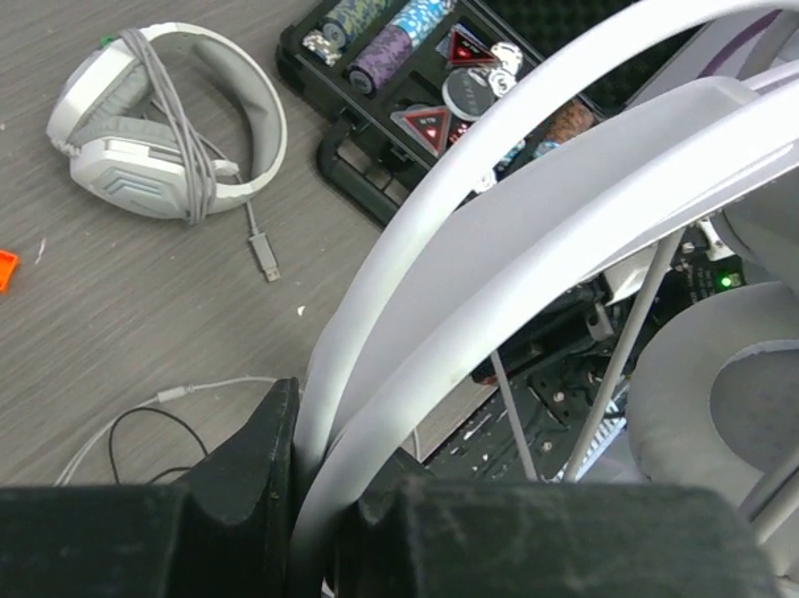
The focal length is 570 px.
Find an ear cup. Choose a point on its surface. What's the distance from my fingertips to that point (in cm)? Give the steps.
Where the fingertips would meet: at (312, 388), depth ≈ 14.9 cm
Ear cup: at (130, 128), depth ≈ 44.4 cm
Ahead = object depth - fingertip depth = 44.4 - 14.9 = 29.5 cm
Right of the fingertips ≈ -14.8 cm
Down from the fingertips ≈ -16.8 cm
Straight-line distance = √(ahead² + right² + down²) = √(29.5² + (-14.8)² + (-16.8)²) = 37.0 cm
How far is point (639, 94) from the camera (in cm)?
65.4
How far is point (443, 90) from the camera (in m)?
0.601
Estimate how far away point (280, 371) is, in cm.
54.5
